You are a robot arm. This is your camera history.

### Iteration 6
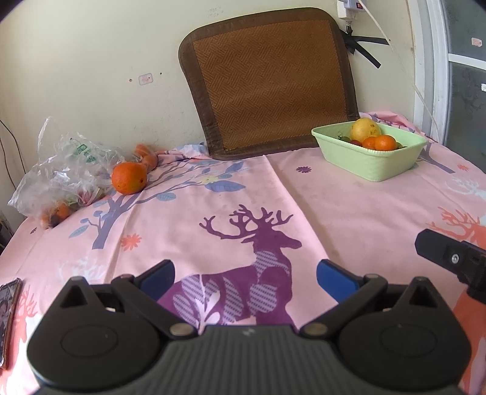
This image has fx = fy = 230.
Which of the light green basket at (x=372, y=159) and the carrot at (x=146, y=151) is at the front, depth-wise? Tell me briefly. The light green basket, by the look of it.
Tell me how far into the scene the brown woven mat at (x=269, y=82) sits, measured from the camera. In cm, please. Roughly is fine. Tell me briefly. Around 46 centimeters.

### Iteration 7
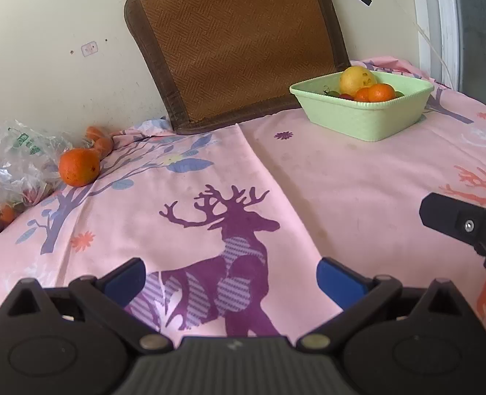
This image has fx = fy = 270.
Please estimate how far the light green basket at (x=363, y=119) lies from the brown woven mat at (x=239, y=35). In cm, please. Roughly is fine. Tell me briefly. roughly 31 centimeters
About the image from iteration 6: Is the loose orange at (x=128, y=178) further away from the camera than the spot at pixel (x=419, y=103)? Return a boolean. false

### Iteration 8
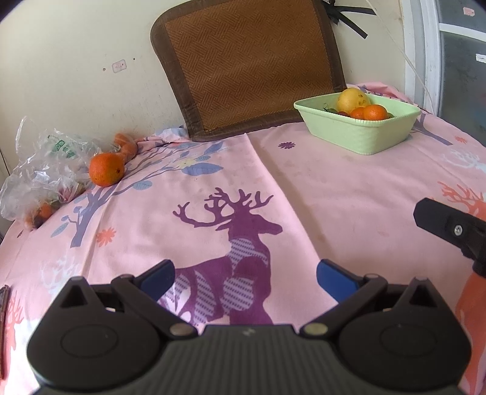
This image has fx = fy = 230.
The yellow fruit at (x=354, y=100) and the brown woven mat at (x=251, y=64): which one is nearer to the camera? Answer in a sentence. The yellow fruit is the nearer one.
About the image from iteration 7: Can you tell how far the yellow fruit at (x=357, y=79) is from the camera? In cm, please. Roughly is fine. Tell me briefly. Estimated at 37 centimeters.
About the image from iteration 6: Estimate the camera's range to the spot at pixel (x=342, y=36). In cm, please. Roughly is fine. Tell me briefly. Looks like 41 centimeters.
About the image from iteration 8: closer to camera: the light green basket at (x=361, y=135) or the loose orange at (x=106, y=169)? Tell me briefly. The light green basket, by the look of it.
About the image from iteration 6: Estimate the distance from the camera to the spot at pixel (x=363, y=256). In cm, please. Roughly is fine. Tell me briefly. Roughly 20 centimeters.
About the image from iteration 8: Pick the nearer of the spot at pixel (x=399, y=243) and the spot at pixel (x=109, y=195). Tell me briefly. The spot at pixel (x=399, y=243), it seems.
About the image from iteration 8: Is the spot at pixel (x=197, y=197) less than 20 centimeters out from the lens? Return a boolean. false
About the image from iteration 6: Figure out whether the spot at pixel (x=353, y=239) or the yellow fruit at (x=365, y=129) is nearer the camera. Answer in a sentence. The closer one is the spot at pixel (x=353, y=239).
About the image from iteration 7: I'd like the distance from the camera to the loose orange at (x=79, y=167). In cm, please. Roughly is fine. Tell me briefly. Somewhere near 37 centimeters.
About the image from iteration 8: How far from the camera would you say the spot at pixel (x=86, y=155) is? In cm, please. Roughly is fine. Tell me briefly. Maybe 36 centimeters.
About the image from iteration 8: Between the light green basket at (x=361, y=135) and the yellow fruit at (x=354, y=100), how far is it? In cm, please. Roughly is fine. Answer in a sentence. I get 13 centimeters.
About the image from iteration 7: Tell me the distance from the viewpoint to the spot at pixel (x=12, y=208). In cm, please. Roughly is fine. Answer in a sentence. I'd estimate 36 centimeters.
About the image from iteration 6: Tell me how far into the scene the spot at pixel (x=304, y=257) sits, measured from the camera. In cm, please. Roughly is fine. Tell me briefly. Maybe 21 centimeters.
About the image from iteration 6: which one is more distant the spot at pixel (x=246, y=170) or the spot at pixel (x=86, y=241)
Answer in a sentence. I think the spot at pixel (x=246, y=170).
